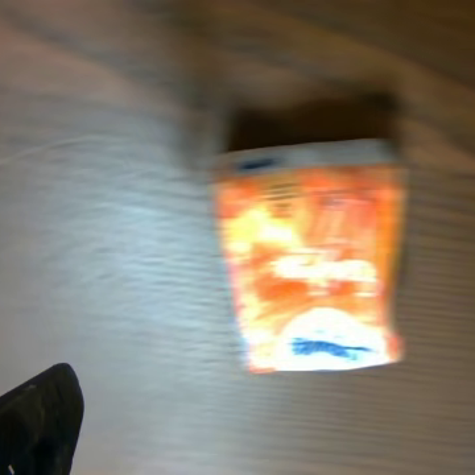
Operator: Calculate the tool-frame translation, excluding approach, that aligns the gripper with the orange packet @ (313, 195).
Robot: 0.7 centimeters to the right, 3.2 centimeters up
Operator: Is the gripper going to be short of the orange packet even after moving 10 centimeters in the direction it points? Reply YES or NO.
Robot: NO
